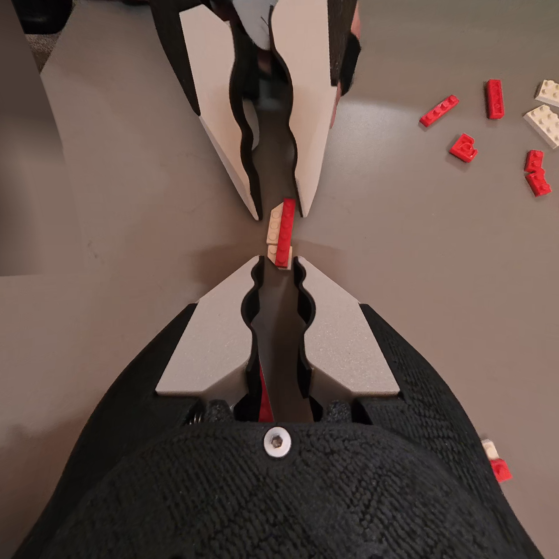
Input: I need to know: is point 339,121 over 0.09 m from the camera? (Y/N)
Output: Y
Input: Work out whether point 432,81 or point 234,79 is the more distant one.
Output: Point 432,81
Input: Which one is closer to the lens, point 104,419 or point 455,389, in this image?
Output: Point 104,419
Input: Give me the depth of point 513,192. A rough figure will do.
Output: 0.16 m
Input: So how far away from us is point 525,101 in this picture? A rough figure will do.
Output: 0.18 m
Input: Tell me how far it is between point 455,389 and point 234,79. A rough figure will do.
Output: 0.21 m
